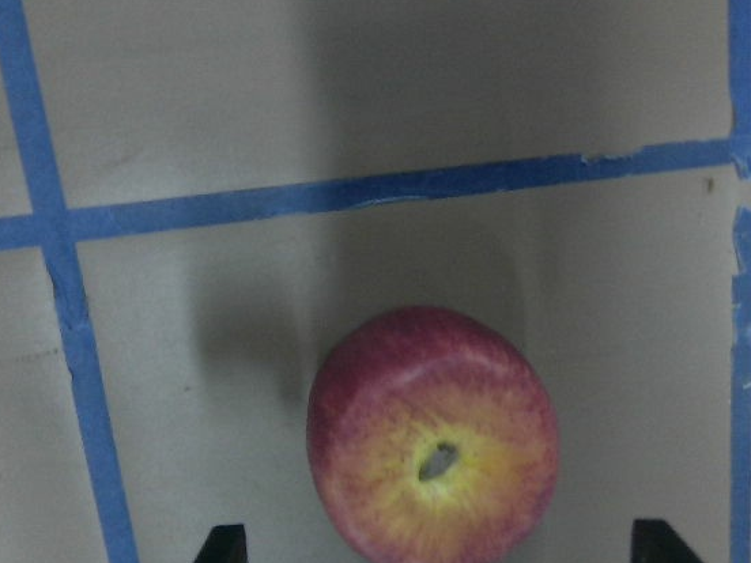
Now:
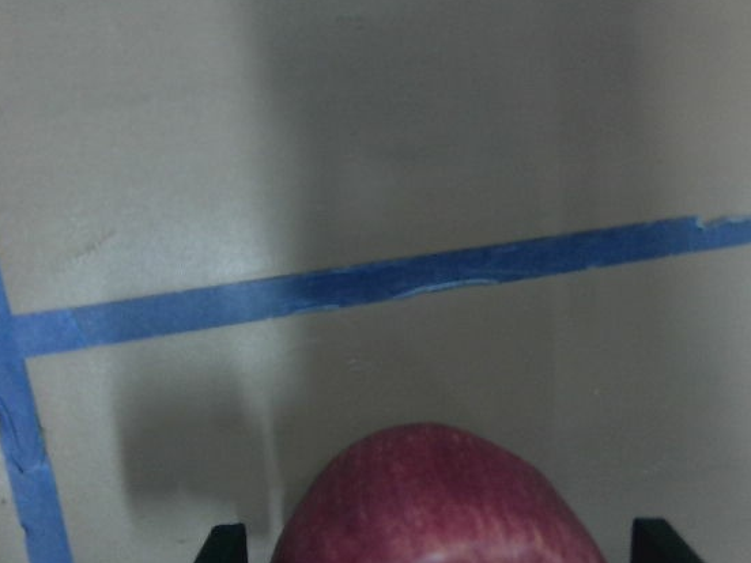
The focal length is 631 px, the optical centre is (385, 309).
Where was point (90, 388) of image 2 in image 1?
[122, 266]
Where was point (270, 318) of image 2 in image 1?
[257, 219]
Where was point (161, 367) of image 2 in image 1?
[175, 253]
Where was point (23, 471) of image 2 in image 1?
[71, 328]
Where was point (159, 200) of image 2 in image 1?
[177, 127]
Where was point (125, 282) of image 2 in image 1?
[151, 187]
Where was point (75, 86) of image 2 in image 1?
[117, 39]
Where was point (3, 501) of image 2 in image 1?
[55, 350]
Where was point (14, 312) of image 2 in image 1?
[68, 207]
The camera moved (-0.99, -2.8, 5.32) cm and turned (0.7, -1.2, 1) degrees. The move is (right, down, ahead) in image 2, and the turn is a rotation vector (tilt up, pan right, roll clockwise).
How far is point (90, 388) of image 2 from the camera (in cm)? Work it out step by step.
In image 1: (122, 266)
Lens distortion: small
Corrected for the turn = (122, 266) rotated by (-0.7, 1.2, -1) degrees = (137, 279)
Shift in y = 279 - 388 = -109 px
Pixels from centre = 279 - 309 = -30 px
Depth = (focal length × move down - pixels from centre × move ahead) / shift = (631 × (-2.8) - (-30) × 5.32) / (-109) = (-1766.8 - (-159.6)) / (-109) = -1607.2 / (-109) = 14.7 cm
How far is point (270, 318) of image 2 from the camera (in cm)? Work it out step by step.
In image 1: (257, 219)
Lens distortion: small
Corrected for the turn = (257, 219) rotated by (-0.7, 1.2, -1) degrees = (269, 229)
Shift in y = 229 - 318 = -89 px
Pixels from centre = 229 - 309 = -80 px
Depth = (focal length × move down - pixels from centre × move ahead) / shift = (631 × (-2.8) - (-80) × 5.32) / (-89) = (-1766.8 - (-425.6)) / (-89) = -1341.2 / (-89) = 15.1 cm
